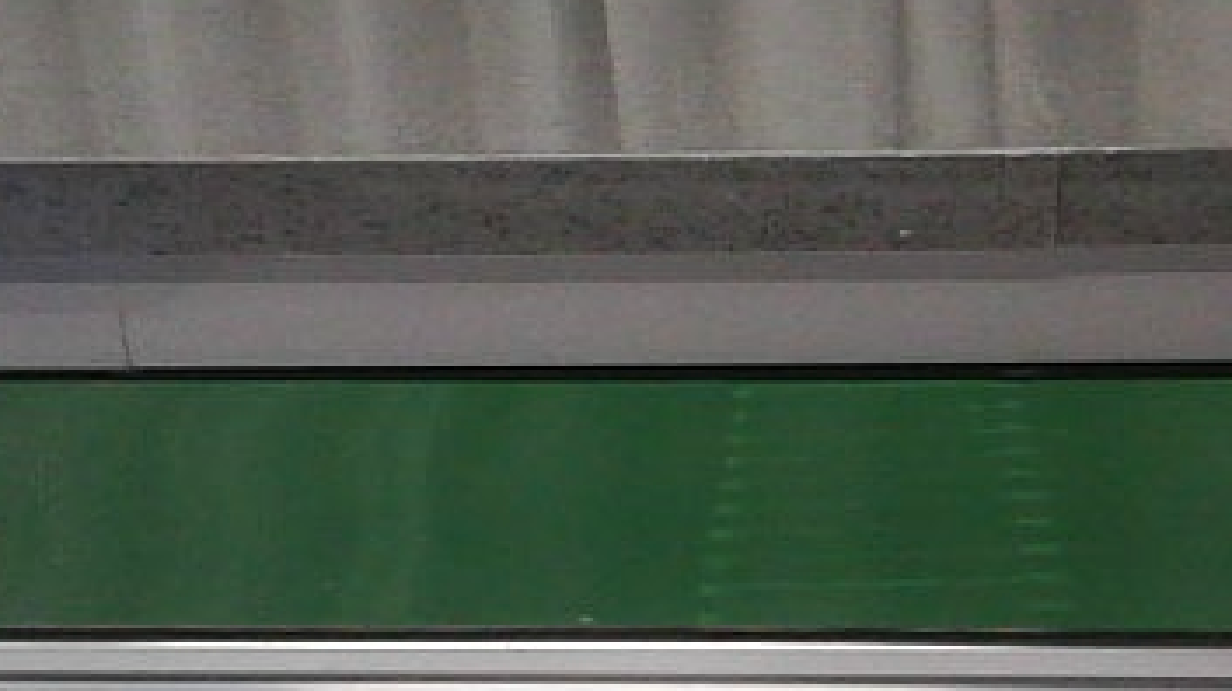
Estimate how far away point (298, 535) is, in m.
0.401
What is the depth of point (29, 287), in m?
0.698
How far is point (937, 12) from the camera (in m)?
1.228
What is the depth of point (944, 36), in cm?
123.4
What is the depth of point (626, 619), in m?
0.361
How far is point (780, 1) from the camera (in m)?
1.235
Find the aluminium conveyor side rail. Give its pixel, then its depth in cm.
(553, 689), 36.7 cm
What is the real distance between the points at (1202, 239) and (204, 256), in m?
0.392
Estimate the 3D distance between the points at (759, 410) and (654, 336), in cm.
23.3
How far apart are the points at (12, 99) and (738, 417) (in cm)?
107.3
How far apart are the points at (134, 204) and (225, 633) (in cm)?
36.1
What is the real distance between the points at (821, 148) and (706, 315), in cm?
8.7
